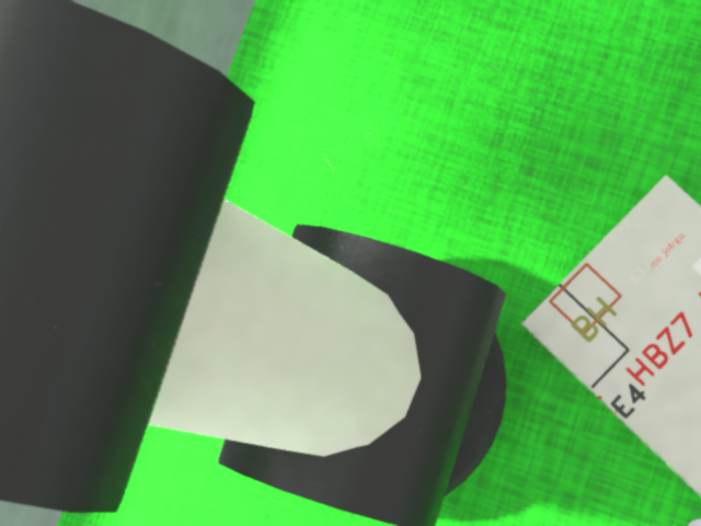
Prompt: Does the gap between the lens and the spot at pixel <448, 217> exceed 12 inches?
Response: yep

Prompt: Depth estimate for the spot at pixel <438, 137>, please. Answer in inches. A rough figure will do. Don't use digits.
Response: twenty-eight inches

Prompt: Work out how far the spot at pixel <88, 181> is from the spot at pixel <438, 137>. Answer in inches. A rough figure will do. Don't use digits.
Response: seventeen inches

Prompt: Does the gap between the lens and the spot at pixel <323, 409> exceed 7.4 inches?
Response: yep

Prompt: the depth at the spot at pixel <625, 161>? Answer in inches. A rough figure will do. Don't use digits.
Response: twenty-seven inches

